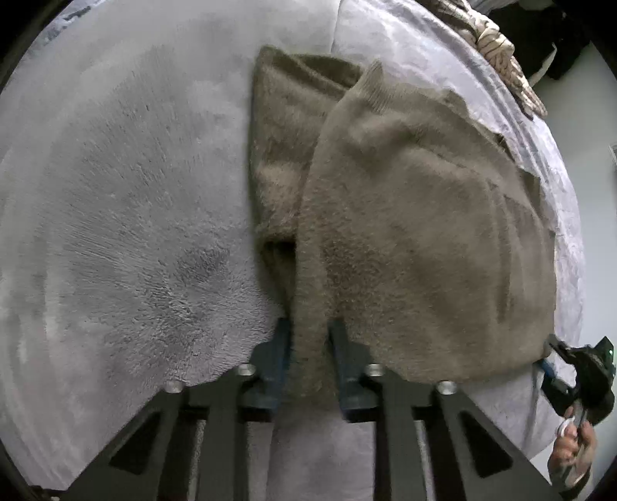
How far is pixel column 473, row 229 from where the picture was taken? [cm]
~15 centimeters

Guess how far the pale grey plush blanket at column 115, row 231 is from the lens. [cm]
~9 centimeters

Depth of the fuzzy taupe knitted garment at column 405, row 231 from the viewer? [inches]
~5 inches

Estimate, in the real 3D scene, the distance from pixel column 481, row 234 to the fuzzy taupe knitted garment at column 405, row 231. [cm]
~8 centimeters

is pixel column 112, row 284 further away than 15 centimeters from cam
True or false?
False

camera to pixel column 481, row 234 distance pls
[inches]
~6 inches

